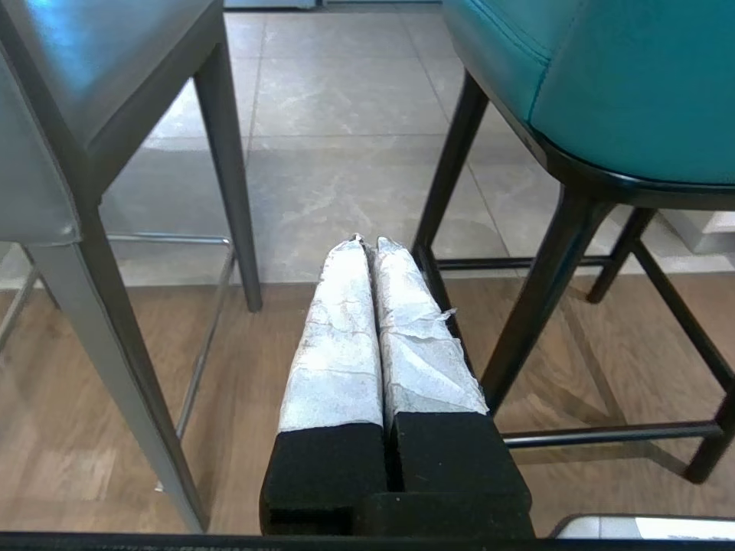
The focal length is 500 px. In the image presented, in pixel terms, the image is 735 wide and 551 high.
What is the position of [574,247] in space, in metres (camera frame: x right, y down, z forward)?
(0.189, -0.025, 0.479)

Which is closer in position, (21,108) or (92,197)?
(21,108)

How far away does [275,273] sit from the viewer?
3.520 feet

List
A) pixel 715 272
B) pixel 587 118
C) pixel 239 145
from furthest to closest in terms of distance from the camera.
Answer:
pixel 715 272
pixel 239 145
pixel 587 118

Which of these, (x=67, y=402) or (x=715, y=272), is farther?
(x=715, y=272)

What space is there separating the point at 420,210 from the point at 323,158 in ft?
1.119

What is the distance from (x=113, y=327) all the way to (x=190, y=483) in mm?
320

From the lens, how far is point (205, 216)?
3.912 feet

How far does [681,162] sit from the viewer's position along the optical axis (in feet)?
1.213

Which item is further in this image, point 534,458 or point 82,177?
point 534,458

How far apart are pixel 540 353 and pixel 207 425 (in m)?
0.625

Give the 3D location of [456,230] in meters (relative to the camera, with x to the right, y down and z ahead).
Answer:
(0.209, -0.106, 1.221)

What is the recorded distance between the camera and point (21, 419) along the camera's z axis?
787 millimetres

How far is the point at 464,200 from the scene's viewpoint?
1310mm

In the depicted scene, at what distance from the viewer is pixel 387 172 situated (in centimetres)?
137.5

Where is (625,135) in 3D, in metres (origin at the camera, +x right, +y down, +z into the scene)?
(0.180, -0.098, 0.367)

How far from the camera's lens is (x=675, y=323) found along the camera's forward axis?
1054 millimetres

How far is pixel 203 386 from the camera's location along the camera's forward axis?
2.837 ft

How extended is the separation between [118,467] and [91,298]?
1.707 ft

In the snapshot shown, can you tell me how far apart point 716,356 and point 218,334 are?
0.806m

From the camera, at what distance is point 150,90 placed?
0.415 metres

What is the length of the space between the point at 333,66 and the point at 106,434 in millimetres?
1533

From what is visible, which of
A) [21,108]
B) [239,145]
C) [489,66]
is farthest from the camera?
[239,145]
